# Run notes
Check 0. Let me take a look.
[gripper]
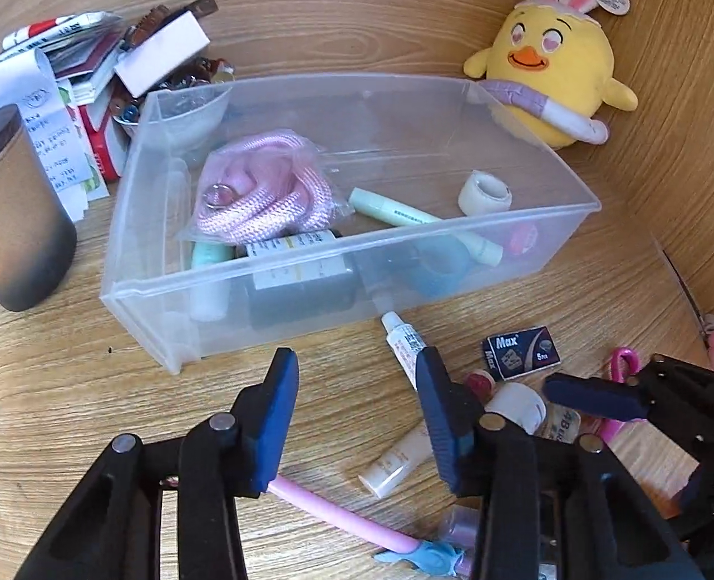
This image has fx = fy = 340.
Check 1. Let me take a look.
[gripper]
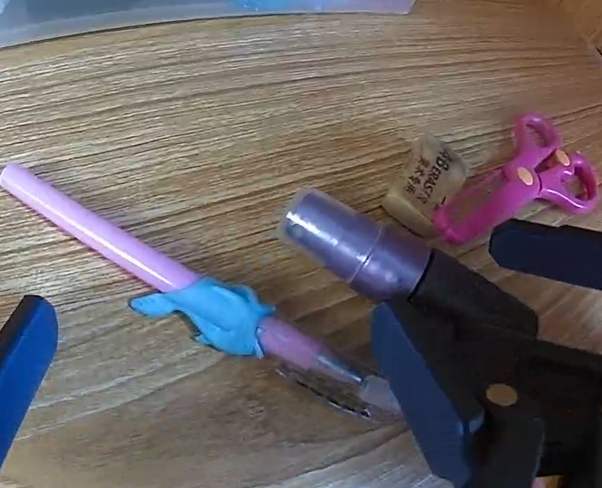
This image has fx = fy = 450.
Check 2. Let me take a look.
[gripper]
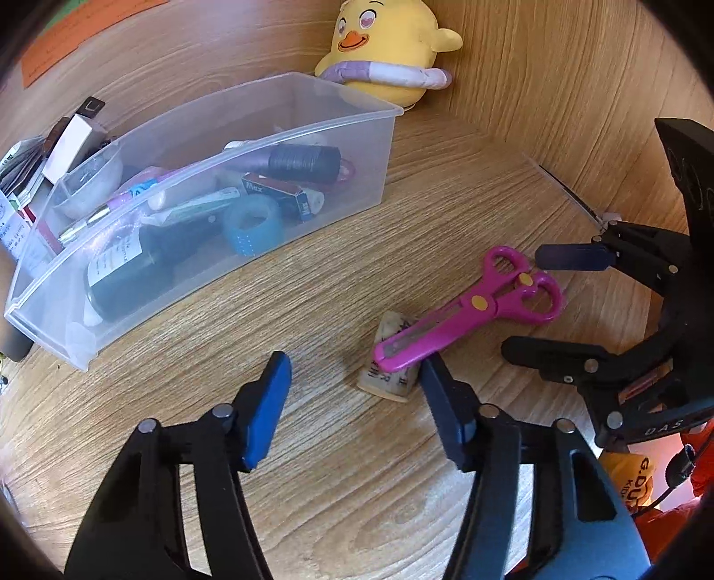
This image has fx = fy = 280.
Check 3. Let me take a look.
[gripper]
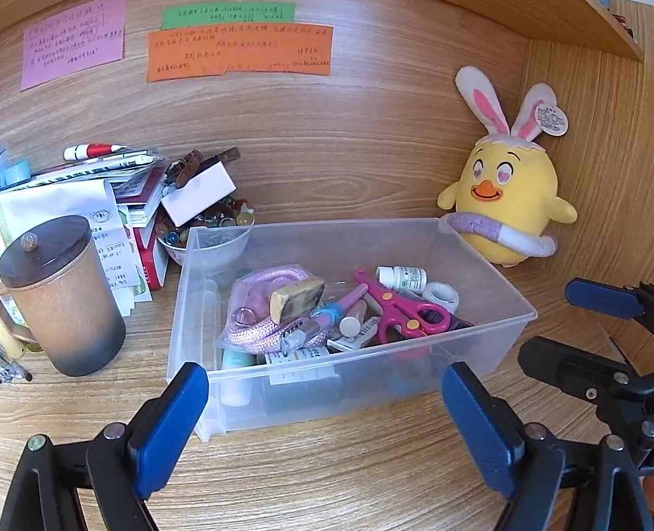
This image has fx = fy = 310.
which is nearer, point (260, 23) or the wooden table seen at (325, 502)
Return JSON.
{"estimate": "wooden table seen at (325, 502)"}

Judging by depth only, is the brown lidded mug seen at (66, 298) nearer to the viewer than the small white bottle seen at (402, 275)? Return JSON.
{"estimate": true}

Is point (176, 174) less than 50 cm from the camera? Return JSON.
{"estimate": true}

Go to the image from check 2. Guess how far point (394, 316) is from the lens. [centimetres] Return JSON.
{"estimate_cm": 13.4}

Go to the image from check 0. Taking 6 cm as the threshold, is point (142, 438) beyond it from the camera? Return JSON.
{"estimate": true}

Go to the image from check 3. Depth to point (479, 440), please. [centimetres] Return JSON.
{"estimate_cm": 7.3}

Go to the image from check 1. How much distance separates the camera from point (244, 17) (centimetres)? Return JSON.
{"estimate_cm": 18.9}

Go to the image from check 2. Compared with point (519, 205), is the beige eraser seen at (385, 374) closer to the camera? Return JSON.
{"estimate": true}

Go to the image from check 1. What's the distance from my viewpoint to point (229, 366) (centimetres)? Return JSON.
{"estimate_cm": 12.2}

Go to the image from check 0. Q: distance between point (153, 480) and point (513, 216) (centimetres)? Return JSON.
{"estimate_cm": 16.9}

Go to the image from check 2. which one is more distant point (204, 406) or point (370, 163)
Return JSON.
{"estimate": "point (370, 163)"}

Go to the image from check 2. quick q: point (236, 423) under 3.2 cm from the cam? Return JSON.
{"estimate": false}

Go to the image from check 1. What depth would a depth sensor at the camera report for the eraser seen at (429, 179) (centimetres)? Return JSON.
{"estimate_cm": 16.0}

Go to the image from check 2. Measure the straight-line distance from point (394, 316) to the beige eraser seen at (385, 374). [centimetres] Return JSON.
{"estimate_cm": 3.2}

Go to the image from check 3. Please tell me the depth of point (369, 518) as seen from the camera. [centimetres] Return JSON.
{"estimate_cm": 14.4}

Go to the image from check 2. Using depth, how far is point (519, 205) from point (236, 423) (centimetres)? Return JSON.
{"estimate_cm": 25.2}

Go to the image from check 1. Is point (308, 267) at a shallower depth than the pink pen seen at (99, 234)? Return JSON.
{"estimate": false}

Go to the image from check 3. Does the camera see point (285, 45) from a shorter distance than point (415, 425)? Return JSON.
{"estimate": false}

